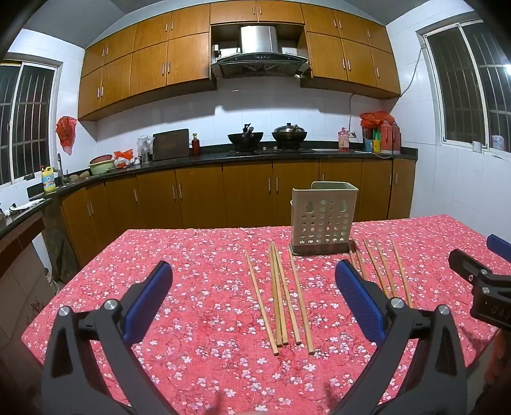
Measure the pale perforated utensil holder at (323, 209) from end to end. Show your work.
True size ~ 15.7 cm
Edge pixels: (322, 253), (324, 181)
Size in pixels = sqrt((324 - 322)**2 + (253 - 181)**2) = 72 px
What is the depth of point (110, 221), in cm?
149.0
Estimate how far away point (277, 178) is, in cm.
150.3
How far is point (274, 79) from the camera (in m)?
1.751
